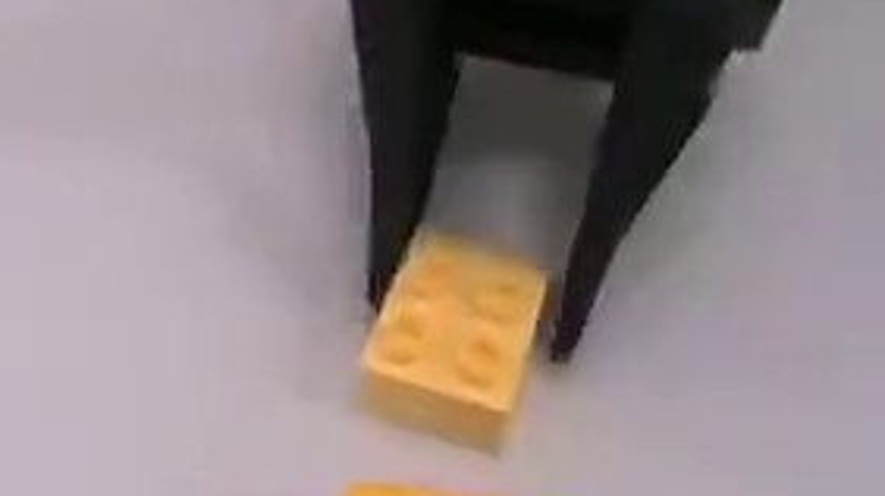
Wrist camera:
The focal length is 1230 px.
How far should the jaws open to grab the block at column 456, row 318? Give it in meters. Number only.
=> 0.032
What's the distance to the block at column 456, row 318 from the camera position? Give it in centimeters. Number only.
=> 25.8
